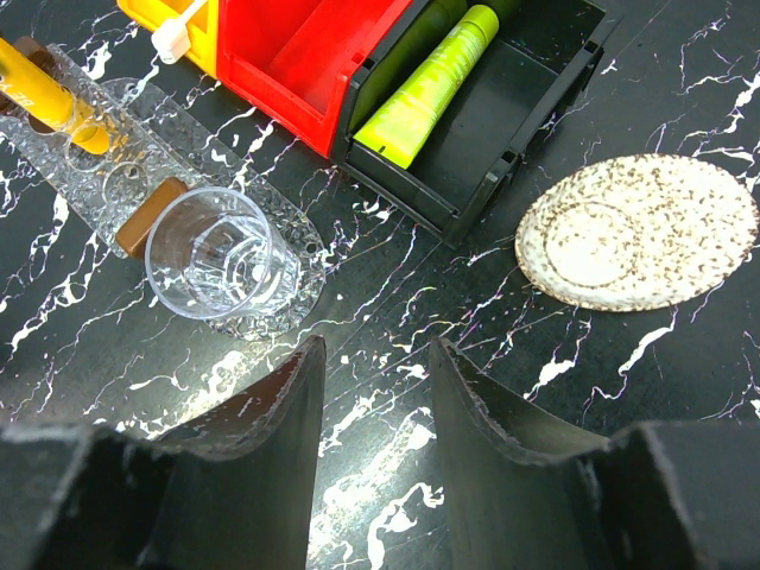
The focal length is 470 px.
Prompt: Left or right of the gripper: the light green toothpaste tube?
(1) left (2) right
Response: (2)

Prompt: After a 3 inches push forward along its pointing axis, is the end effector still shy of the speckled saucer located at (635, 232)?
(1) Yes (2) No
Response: (1)

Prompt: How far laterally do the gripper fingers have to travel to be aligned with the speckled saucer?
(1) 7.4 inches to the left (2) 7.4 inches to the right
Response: (2)

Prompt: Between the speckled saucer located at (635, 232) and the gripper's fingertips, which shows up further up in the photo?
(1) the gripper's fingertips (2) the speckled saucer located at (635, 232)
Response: (2)

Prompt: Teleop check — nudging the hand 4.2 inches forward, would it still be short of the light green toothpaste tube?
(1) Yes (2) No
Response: (1)

